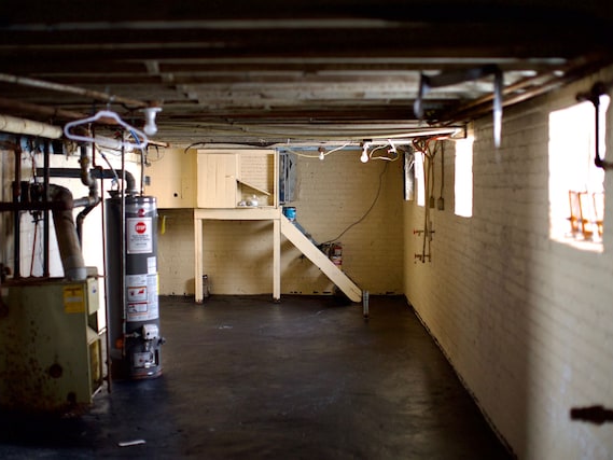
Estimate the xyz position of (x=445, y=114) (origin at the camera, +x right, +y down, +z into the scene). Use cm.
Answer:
(106, -88, 497)

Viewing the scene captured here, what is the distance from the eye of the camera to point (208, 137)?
7535 millimetres

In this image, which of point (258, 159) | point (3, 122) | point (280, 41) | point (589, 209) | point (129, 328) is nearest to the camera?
point (280, 41)

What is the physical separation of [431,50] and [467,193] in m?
3.58

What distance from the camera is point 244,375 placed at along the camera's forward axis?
6.11 meters

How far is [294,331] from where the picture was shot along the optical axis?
793 cm

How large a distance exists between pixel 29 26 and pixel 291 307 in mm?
7207

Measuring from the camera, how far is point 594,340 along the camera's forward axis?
3.04 metres

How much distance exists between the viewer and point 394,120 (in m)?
5.41

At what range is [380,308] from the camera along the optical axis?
9.35m

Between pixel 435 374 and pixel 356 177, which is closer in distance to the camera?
pixel 435 374

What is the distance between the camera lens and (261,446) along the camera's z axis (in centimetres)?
443

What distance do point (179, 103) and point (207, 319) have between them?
4.66 metres

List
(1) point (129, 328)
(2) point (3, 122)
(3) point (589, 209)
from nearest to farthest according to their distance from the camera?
(3) point (589, 209), (2) point (3, 122), (1) point (129, 328)

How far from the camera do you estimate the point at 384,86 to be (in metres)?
3.74

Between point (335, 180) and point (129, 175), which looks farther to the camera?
point (335, 180)

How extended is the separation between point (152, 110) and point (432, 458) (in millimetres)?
2887

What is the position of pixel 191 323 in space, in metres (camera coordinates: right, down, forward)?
(-1.48, 1.21, 8.35)

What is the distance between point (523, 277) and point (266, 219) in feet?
19.2

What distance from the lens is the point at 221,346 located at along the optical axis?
23.6 feet

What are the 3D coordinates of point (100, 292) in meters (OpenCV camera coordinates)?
(-2.45, 0.74, 7.72)

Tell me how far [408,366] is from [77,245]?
3.31 m

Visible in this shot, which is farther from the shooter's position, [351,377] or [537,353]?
[351,377]
